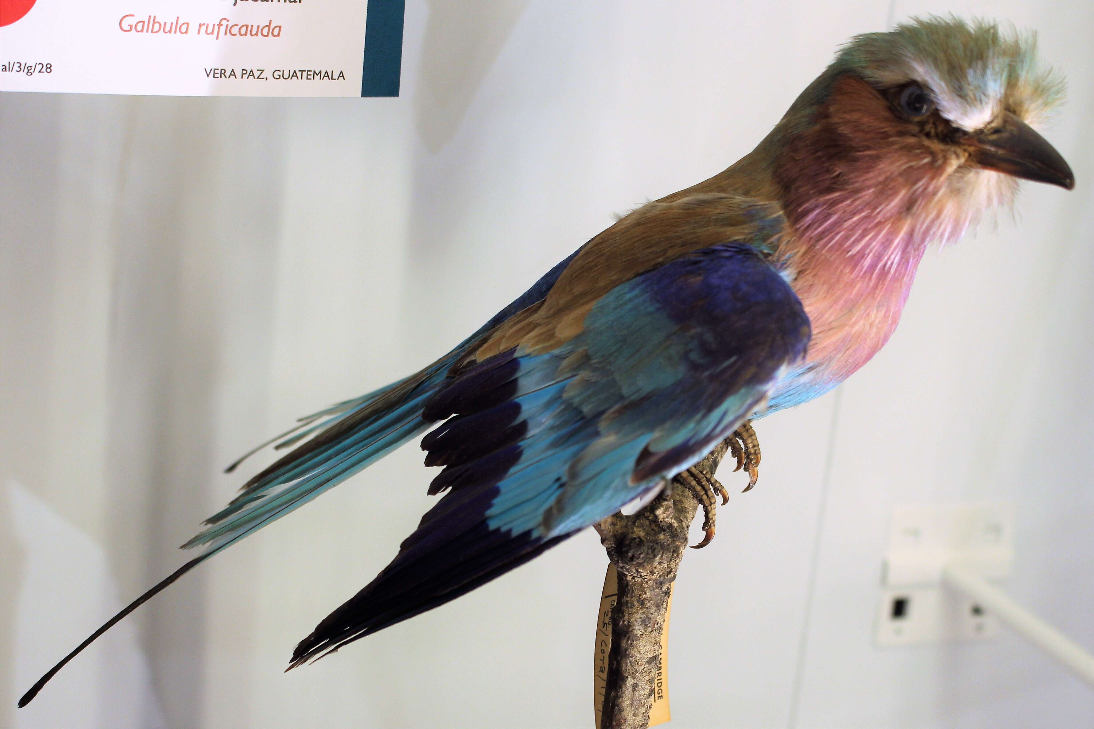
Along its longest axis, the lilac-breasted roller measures 34.0 cm.
